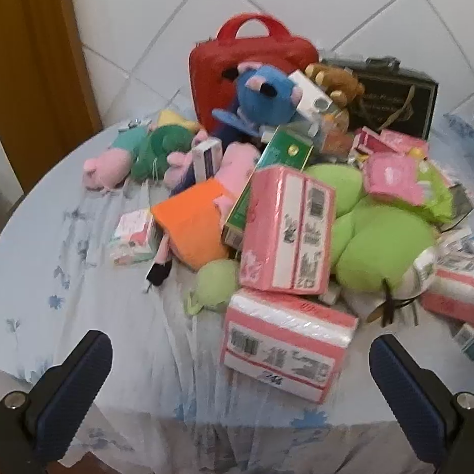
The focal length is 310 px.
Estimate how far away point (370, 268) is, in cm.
26.8
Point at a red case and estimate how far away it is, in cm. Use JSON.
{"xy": [290, 53], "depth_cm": 53.8}
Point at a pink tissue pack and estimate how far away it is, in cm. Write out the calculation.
Pixel: (290, 215)
Edge pixels: (282, 291), (295, 170)
Apparent size = √((295 - 282)² + (291 - 170)²) = 122 px
Physical size ≈ 11.3 cm
Distance from the camera = focal length · physical size / apparent size = 310 · 11.3 / 122 = 28.7 cm
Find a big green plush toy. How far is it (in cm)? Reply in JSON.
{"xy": [377, 239], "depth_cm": 27.9}
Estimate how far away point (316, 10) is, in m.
0.652
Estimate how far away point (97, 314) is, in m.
0.380
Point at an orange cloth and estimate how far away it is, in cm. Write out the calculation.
Pixel: (189, 215)
Edge pixels: (185, 189), (221, 258)
Apparent size = √((221 - 185)² + (258 - 189)²) = 78 px
Physical size ≈ 10.1 cm
Distance from the camera = focal length · physical size / apparent size = 310 · 10.1 / 78 = 40.1 cm
